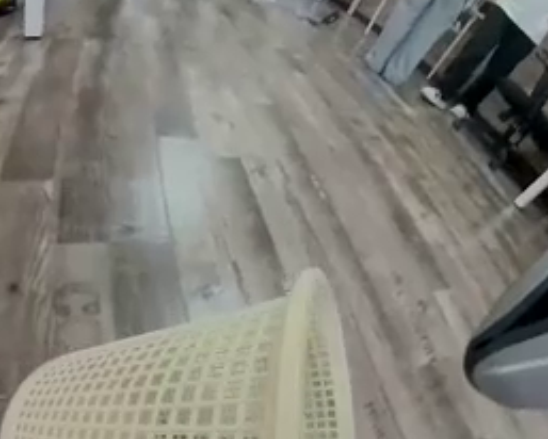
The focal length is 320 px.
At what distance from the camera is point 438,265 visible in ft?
2.662

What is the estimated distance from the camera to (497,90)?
1807mm

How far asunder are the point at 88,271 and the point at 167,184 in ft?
0.802

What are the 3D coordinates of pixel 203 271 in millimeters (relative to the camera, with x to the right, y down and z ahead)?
(-117, 83, 518)

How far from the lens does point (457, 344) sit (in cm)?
63.1

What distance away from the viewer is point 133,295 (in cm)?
44.3

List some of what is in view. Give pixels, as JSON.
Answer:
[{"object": "cream mesh wastebasket", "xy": [156, 410]}]

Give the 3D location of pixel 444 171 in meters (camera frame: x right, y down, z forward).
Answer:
(0.734, -0.236, 1.327)

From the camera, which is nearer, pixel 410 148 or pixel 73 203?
pixel 73 203

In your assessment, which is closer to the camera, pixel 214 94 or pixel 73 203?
pixel 73 203

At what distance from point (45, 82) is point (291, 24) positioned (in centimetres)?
173.7

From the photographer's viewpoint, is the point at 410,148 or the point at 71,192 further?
the point at 410,148

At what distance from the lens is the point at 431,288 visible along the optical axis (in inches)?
28.63

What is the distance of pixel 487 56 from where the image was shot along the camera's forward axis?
2095 millimetres

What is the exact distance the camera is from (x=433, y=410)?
1.594 feet

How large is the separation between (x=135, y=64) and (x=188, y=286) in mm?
785

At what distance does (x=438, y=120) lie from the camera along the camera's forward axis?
1926 millimetres

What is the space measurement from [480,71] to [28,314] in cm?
288.1
